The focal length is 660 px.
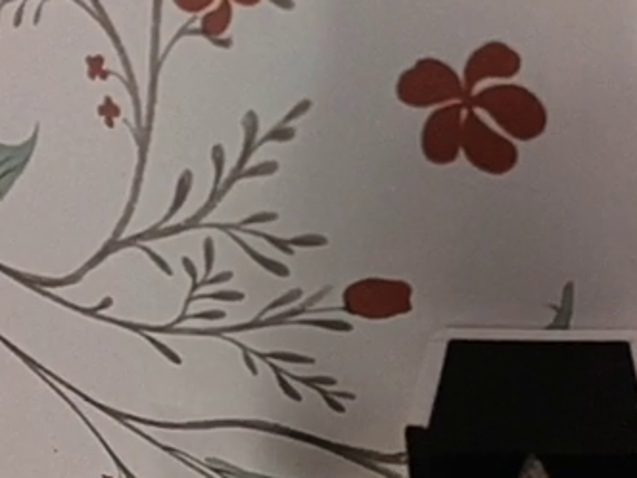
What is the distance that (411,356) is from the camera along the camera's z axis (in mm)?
91

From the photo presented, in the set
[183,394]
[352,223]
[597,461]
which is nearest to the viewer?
[597,461]

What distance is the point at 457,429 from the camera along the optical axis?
0.069 meters

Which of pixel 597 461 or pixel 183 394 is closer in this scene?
pixel 597 461

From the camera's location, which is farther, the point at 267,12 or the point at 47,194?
the point at 47,194

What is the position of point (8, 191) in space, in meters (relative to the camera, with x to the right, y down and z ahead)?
(-0.053, -0.007, 0.103)

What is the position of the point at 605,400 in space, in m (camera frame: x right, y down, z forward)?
(0.032, 0.019, 0.068)

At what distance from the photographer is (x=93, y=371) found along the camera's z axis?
11.2cm

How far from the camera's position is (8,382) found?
12.2 centimetres

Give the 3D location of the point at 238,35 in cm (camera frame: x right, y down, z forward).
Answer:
(-1.1, -2.6, 8.1)

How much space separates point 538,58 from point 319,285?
42 millimetres

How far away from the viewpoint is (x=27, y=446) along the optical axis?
12.9 cm

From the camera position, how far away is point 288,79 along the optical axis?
81 millimetres

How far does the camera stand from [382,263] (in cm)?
8.7

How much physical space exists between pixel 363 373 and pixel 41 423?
0.073 m

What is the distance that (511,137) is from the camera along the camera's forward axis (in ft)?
0.246

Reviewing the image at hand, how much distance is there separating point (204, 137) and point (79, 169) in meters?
0.023

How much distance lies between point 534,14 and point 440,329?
4.3 cm

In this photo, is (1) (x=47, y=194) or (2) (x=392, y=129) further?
(1) (x=47, y=194)

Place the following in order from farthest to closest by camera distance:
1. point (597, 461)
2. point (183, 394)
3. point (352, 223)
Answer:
point (183, 394) → point (352, 223) → point (597, 461)

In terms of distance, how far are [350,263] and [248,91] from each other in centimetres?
2.6

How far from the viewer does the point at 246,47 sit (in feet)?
0.265

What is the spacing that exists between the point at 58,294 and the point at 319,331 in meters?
0.047
